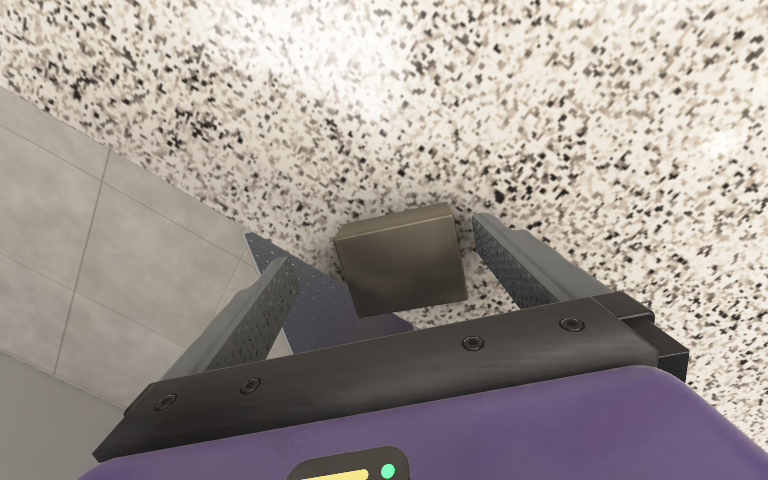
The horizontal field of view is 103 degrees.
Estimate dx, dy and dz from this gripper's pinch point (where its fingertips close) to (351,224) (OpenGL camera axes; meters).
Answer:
(-0.020, 0.018, -0.008)

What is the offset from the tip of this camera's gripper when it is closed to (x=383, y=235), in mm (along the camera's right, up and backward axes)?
(1, 11, 13)

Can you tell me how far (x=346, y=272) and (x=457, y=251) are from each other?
6.6 cm

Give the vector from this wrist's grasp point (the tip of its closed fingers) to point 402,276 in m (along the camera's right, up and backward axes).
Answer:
(0.012, -0.013, 0.005)

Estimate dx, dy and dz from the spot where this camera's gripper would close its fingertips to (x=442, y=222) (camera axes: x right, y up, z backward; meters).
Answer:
(0.033, 0.018, 0.019)

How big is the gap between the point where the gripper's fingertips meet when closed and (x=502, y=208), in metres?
0.079

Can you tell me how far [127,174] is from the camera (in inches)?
46.54

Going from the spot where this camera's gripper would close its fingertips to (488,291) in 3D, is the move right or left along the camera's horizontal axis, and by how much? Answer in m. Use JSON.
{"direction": "right", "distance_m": 0.073}

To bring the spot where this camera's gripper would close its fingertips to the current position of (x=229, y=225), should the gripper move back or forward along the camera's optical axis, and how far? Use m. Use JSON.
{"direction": "forward", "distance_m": 1.038}

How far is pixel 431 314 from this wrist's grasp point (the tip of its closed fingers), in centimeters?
6.7

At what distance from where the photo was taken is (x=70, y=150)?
3.826 ft

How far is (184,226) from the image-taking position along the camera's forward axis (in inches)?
48.90

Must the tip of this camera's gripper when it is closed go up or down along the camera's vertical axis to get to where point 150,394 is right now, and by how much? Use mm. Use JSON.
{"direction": "down", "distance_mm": 29}

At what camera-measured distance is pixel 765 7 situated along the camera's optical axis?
0.476 feet

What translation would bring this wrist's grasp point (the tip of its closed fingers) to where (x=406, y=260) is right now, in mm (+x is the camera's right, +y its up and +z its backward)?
(14, -3, 9)

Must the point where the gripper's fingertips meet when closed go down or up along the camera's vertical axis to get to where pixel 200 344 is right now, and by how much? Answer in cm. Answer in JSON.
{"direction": "down", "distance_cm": 3.0}

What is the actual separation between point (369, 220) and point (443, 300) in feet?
0.218

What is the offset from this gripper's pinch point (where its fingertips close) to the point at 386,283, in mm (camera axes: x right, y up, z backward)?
(2, -17, 3)

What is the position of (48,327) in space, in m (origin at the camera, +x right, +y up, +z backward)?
(-1.641, -0.428, -1.500)

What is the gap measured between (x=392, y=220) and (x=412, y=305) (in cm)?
5.3
